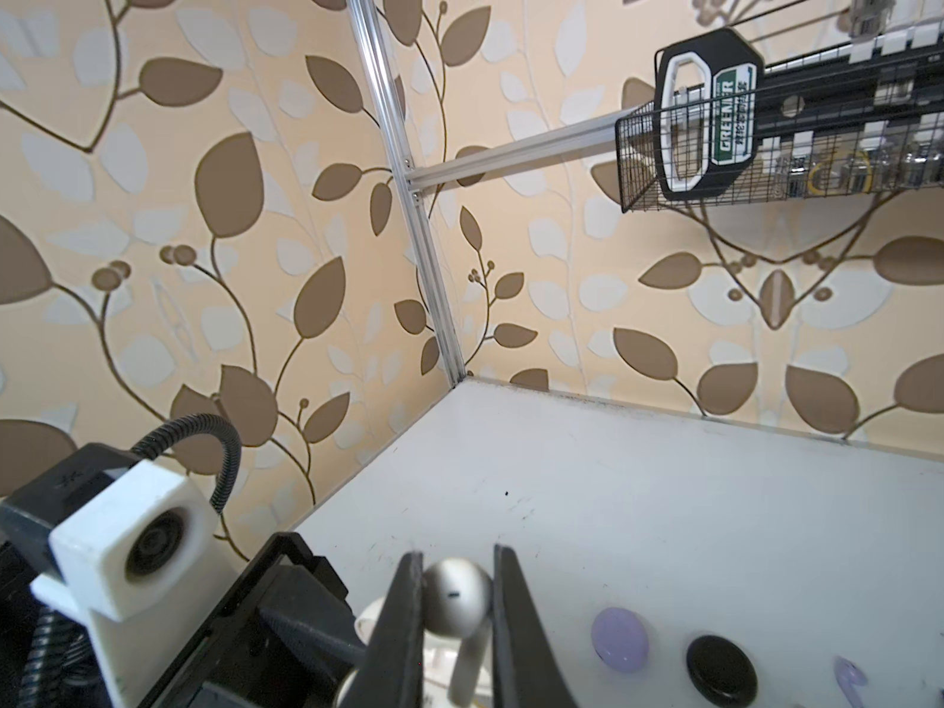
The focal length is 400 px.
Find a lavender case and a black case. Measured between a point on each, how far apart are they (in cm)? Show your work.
Lavender case: at (620, 638), depth ~ 36.6 cm
Black case: at (721, 670), depth ~ 32.7 cm
Offset in the image plane ~ 6.6 cm
Depth offset = 36.6 - 32.7 = 3.9 cm
Straight-line distance = sqrt(offset in the image plane**2 + depth offset**2) = sqrt(6.6**2 + 3.9**2) = 7.7 cm
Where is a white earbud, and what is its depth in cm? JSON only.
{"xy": [454, 596], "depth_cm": 8.4}
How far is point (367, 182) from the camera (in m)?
0.77
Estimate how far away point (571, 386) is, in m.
0.78
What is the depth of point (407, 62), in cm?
72.6
